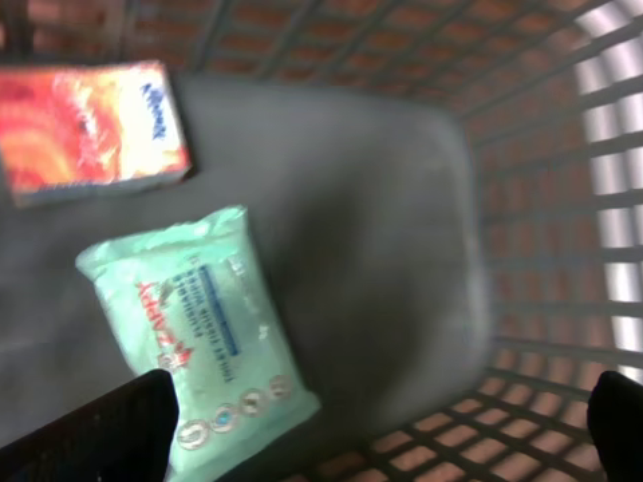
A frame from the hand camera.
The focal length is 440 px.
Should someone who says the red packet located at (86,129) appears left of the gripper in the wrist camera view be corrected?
no
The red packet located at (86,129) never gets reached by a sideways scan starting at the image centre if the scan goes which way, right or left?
right
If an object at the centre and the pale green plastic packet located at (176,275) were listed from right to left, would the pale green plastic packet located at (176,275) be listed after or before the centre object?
after
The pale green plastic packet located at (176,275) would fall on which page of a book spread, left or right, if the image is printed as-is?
left
